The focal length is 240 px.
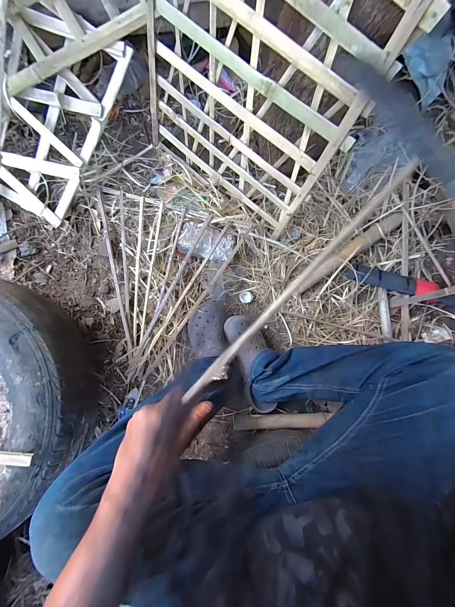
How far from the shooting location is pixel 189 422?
11.54 inches

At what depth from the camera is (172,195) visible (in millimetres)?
744

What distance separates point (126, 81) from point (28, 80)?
0.300m

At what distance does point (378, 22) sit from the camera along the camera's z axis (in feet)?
1.218

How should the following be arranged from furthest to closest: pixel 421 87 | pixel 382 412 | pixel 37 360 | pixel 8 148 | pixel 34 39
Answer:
pixel 8 148 > pixel 421 87 > pixel 34 39 > pixel 37 360 > pixel 382 412

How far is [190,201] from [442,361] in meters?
0.722

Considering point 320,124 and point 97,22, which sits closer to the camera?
point 320,124

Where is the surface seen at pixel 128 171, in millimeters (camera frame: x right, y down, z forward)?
(-320, -425, 766)

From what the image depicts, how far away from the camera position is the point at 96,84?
0.816 metres

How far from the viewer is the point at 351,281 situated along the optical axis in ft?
2.413

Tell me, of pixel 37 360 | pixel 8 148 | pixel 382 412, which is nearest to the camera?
pixel 382 412

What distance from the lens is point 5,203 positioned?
0.736 m

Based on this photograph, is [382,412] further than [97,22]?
No

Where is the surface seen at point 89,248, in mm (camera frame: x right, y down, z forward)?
(-426, -171, 735)

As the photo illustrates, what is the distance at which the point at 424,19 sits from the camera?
1.034ft

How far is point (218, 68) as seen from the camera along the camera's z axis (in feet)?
1.689

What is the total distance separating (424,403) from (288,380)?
0.261 m

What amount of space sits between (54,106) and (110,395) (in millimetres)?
822

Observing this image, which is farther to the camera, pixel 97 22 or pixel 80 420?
pixel 97 22

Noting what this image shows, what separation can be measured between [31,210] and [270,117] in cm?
75.6

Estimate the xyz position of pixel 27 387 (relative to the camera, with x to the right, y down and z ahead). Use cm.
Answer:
(-39.4, 16.5, 46.7)

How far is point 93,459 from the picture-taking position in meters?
0.382

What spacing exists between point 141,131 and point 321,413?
105.9cm
